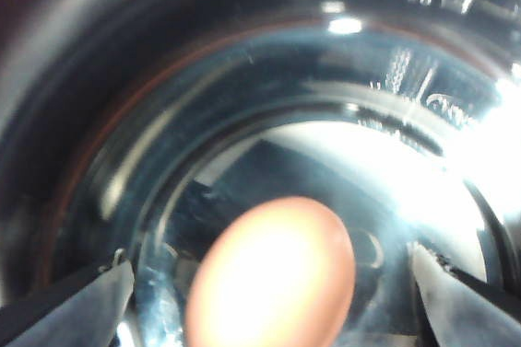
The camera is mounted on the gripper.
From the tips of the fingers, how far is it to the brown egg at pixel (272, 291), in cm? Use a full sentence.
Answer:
From the end effector fingertips to the brown egg at pixel (272, 291) it is 3.7 cm.
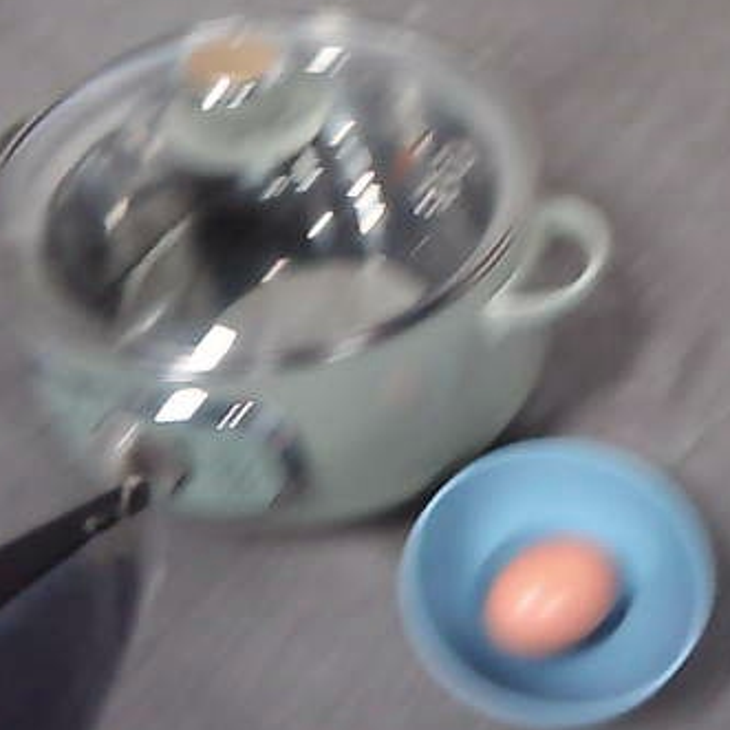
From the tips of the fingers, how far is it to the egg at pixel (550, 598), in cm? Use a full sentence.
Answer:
From the end effector fingertips to the egg at pixel (550, 598) it is 28.5 cm.
